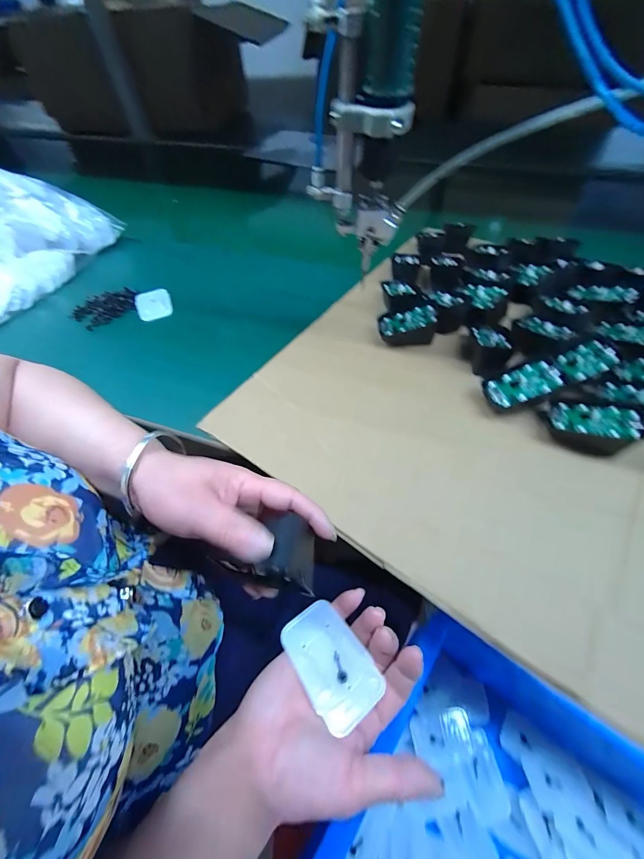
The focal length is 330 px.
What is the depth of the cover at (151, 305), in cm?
47.6
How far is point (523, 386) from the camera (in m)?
0.32
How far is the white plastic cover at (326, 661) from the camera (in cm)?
22.2
